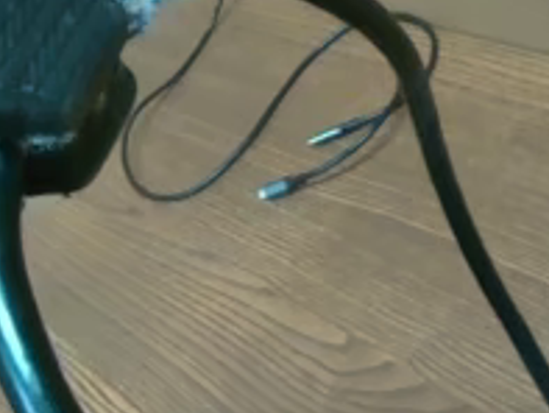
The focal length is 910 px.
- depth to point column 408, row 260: 59 cm.
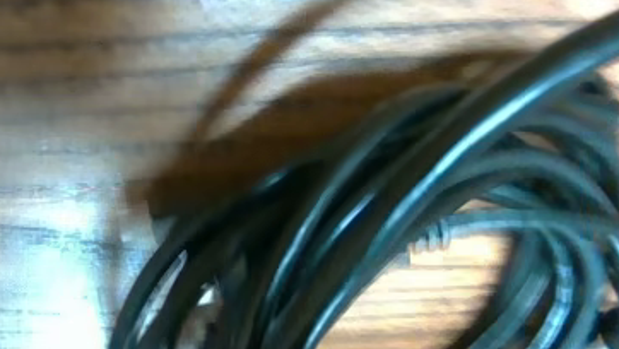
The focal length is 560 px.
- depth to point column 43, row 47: 9 cm.
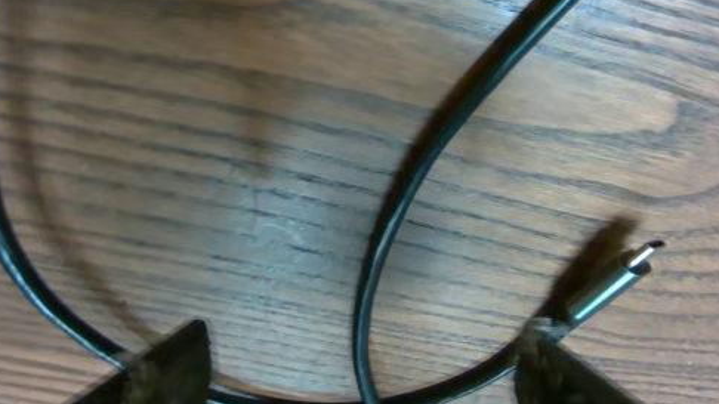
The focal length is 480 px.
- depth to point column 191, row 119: 11 cm.
